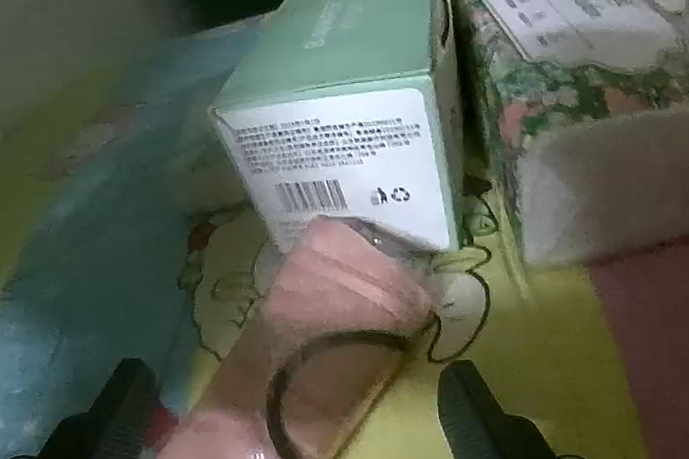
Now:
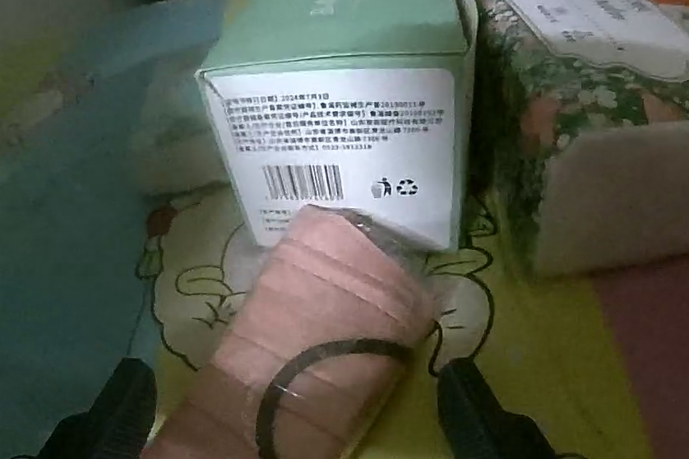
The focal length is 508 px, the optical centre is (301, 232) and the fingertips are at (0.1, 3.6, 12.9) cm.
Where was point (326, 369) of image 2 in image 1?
[328, 358]
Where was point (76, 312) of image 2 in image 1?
[127, 320]
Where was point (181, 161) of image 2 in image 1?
[212, 183]
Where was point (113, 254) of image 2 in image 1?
[158, 268]
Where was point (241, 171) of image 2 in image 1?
[258, 190]
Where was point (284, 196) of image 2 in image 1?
[296, 209]
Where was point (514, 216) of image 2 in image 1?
[508, 214]
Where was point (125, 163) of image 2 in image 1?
[166, 186]
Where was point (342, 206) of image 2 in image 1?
[347, 215]
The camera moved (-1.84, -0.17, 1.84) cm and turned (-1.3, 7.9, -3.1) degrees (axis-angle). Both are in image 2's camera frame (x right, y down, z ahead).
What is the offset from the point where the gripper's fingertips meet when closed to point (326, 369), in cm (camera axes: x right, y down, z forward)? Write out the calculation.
In image 1: (328, 358)
Lens distortion: small
Without the rotation = (328, 358) rotated by (1.3, -7.9, 3.1) degrees = (251, 346)
Parallax in x = 251 - 326 = -75 px
Pixels from centre = 251 - 301 = -50 px
Depth = (focal length * move right - pixels from centre * move ahead) / parallax = (508 * (-1.84) - (-50) * 1.84) / (-75) = (-934.72 - (-92)) / (-75) = -842.72 / (-75) = 11.2 cm
Right of the camera = (x - centre x) * depth / focal length = (326 - 301) * 11.2 / 508 = 0.6 cm
Down from the camera = (y - centre y) * depth / focal length = (369 - 232) * 11.2 / 508 = 3.0 cm
Offset = (right, down, depth) - fingertips = (0.6, 3.0, 11.2) - (0.1, 3.6, 12.9) = (0.5, -0.6, -1.7) cm
Between the fingers? yes
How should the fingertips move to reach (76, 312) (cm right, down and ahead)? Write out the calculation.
In image 1: (127, 320)
Lens distortion: too large to triangulate
Estimated depth: about 15.9 cm
Right of the camera: about -7.6 cm
Down from the camera: about 2.7 cm
Offset = (right, down, depth) - fingertips = (-7.6, 2.7, 15.9) - (0.1, 3.6, 12.9) = (-7.7, -0.9, 3.0) cm
Between the fingers? no
